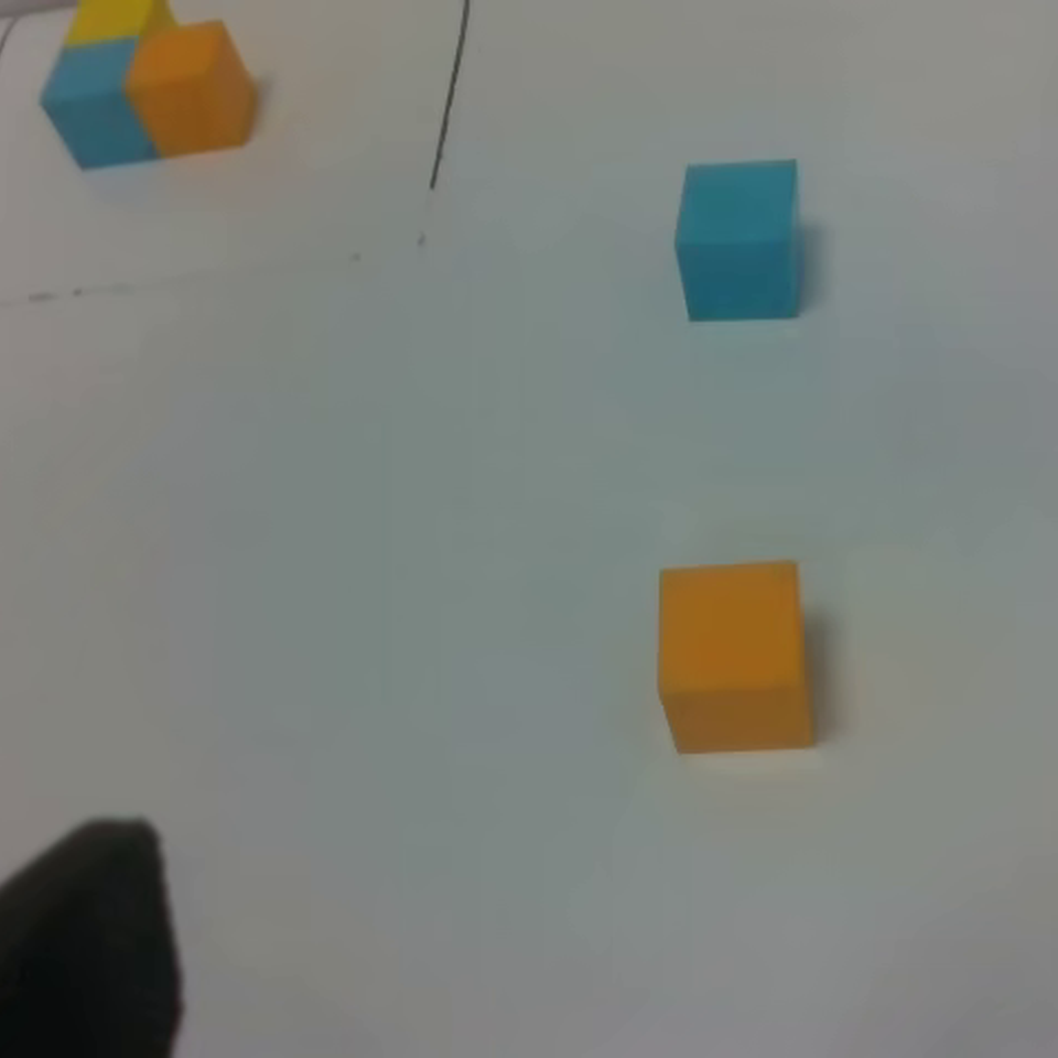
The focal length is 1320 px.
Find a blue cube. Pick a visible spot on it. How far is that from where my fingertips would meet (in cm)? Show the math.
Where the fingertips would meet: pixel (639, 878), depth: about 12.0 cm
Blue cube: pixel (741, 241), depth: about 45.5 cm
Ahead = object depth - fingertip depth = 45.5 - 12.0 = 33.5 cm
Right of the fingertips: about 4.8 cm
Down from the fingertips: about -13.2 cm
Straight-line distance = sqrt(ahead^2 + right^2 + down^2) = sqrt(33.5^2 + 4.8^2 + (-13.2)^2) = 36.3 cm
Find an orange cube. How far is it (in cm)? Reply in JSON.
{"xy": [737, 653], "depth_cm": 36.2}
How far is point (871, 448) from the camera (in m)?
0.440
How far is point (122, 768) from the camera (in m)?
0.415
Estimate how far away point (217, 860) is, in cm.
39.0
